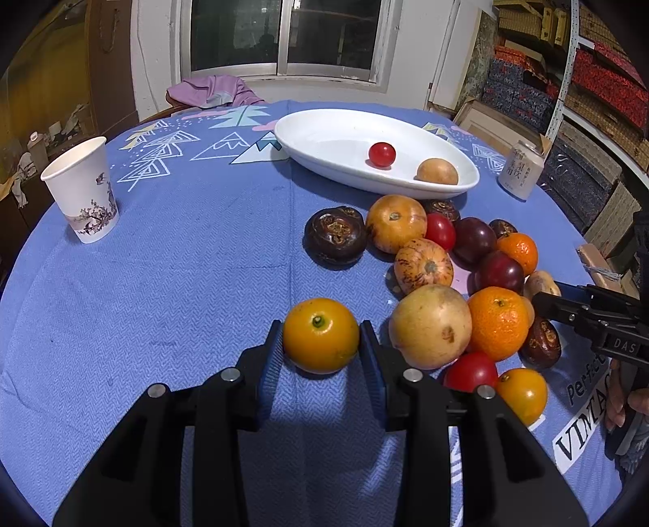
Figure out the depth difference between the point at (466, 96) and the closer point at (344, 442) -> 40.6 in
